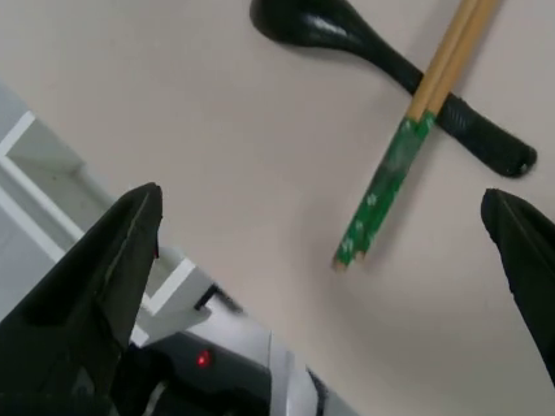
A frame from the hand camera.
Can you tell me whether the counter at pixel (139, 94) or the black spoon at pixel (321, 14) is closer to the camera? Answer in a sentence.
Measured from the camera, the closer of the counter at pixel (139, 94) and the black spoon at pixel (321, 14) is the black spoon.
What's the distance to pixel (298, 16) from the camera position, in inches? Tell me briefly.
Along the camera's viewing axis, pixel (298, 16) is 9.3 in out.
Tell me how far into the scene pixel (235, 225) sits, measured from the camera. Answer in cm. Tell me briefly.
Along the camera's viewing axis, pixel (235, 225) is 25.1 cm out.
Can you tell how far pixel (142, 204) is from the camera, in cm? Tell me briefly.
The depth of pixel (142, 204) is 10.9 cm.
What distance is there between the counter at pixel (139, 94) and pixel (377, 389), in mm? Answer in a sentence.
The distance separating the counter at pixel (139, 94) and pixel (377, 389) is roughly 227 mm.
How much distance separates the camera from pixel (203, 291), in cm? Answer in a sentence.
From the viewpoint of this photo, pixel (203, 291) is 65.2 cm away.
